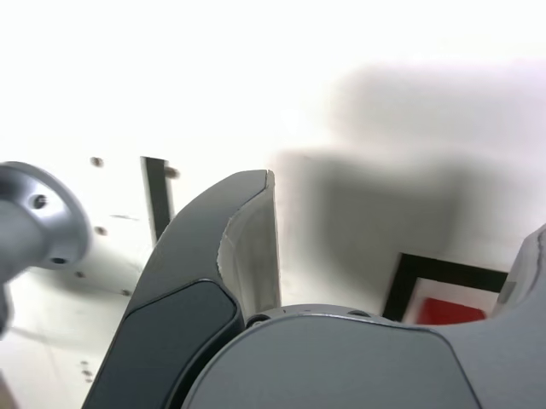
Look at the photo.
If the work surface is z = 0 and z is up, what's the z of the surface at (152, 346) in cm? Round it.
17cm
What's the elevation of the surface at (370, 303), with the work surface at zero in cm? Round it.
0cm
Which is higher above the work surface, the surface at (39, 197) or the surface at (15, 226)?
the surface at (15, 226)
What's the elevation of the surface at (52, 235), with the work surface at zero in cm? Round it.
2cm
